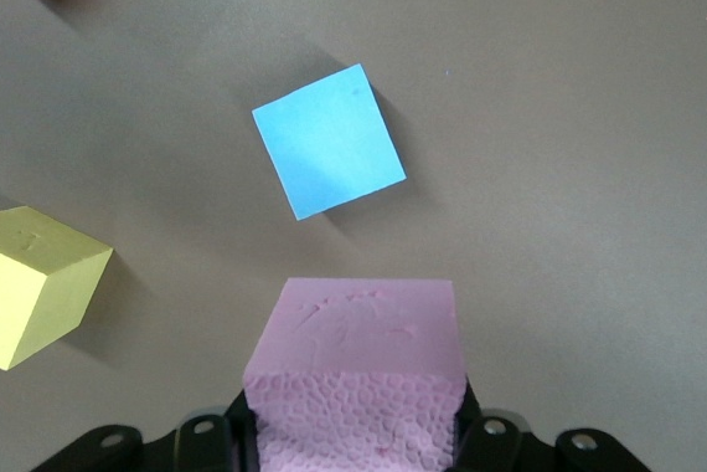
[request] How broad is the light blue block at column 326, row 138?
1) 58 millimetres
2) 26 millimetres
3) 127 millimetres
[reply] 1) 58 millimetres
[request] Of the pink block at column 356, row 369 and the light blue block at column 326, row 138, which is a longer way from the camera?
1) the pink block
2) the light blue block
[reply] 2) the light blue block
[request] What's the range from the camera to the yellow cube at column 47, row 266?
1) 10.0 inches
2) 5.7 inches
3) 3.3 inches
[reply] 1) 10.0 inches
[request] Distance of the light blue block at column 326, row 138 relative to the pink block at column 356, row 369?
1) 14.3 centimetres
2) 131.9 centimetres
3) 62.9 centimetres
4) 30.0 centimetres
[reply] 1) 14.3 centimetres
